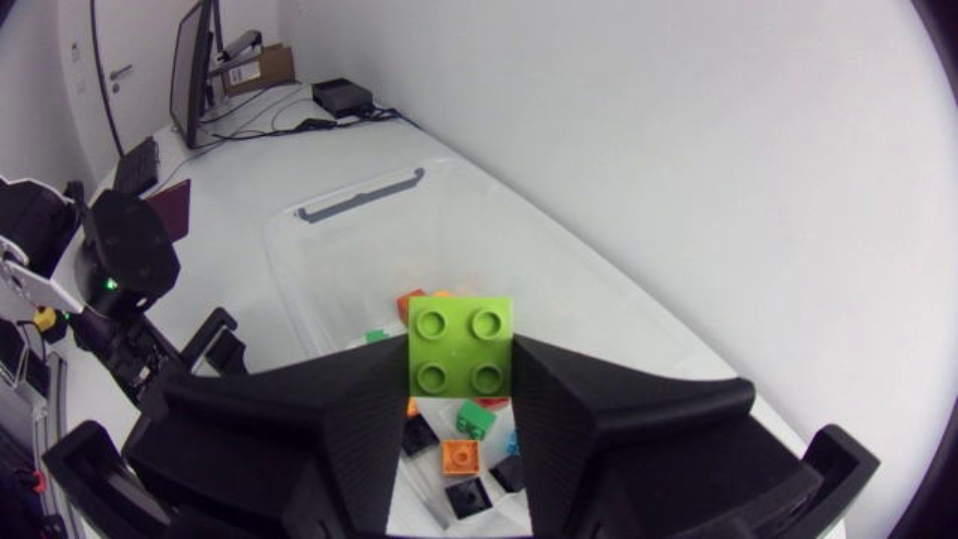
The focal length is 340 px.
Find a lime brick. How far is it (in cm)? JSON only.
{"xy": [460, 348], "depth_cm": 9.7}
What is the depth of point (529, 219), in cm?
25.7
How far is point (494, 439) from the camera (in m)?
0.290
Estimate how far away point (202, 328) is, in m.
0.204
